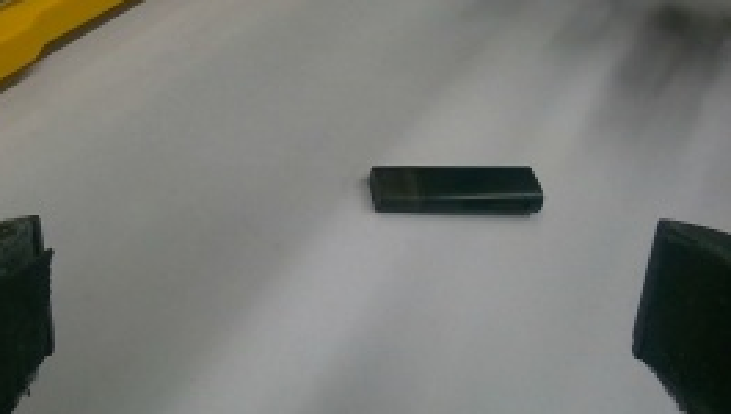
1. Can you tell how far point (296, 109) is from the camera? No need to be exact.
24 centimetres
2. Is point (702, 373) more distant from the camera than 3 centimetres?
yes
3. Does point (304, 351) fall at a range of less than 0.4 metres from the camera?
yes
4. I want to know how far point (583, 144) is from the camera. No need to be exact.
27 centimetres
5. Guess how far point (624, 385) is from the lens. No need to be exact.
20 centimetres
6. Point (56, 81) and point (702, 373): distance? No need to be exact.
22 centimetres
